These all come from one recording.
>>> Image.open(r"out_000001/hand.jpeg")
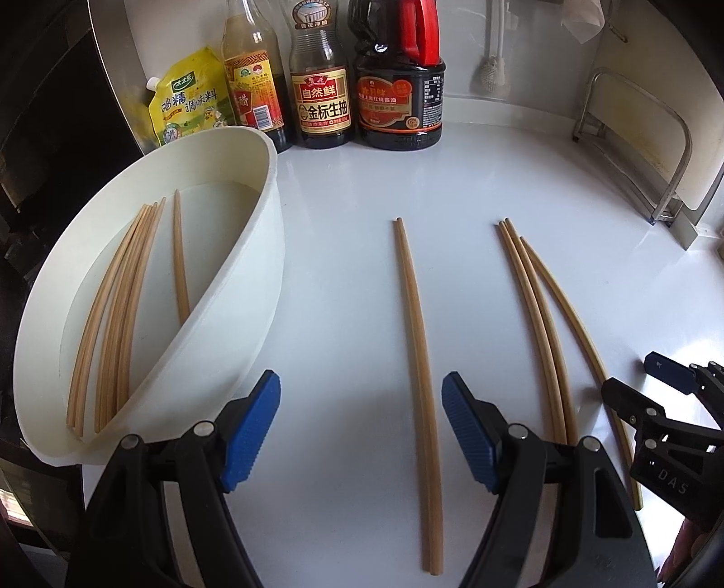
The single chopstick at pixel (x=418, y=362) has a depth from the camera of 15.1 cm.
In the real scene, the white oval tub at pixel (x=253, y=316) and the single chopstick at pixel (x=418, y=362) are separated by 9.1 cm, point to point.
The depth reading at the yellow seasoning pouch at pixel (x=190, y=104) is 24.6 cm.
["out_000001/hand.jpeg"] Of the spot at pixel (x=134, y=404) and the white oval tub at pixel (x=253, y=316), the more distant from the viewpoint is the white oval tub at pixel (x=253, y=316).
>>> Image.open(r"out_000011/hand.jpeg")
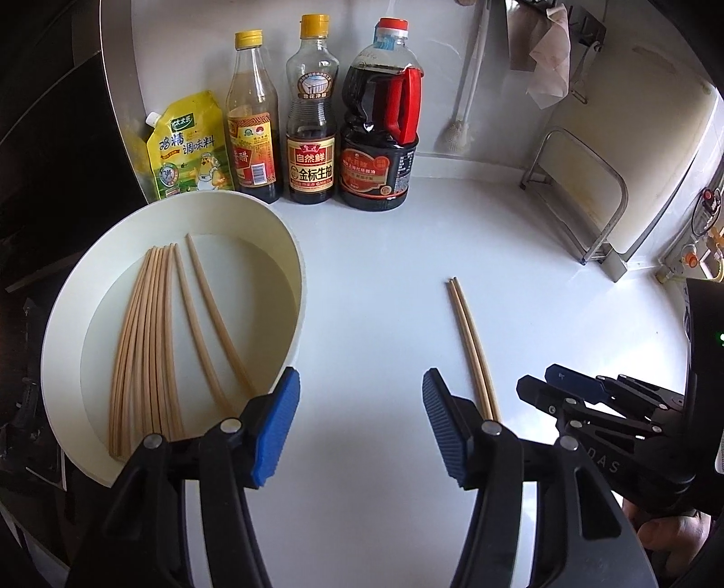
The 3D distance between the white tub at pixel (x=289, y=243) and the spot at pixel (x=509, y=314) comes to 25.0 cm.
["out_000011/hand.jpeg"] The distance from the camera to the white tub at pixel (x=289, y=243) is 22.0 cm.
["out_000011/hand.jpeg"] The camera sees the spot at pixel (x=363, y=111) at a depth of 26.0 cm.
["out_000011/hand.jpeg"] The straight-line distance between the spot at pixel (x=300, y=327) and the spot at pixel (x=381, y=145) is 23.9 cm.
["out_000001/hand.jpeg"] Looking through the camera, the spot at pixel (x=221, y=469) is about 6.2 cm away.
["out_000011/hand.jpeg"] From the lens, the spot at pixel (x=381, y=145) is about 28.6 cm away.
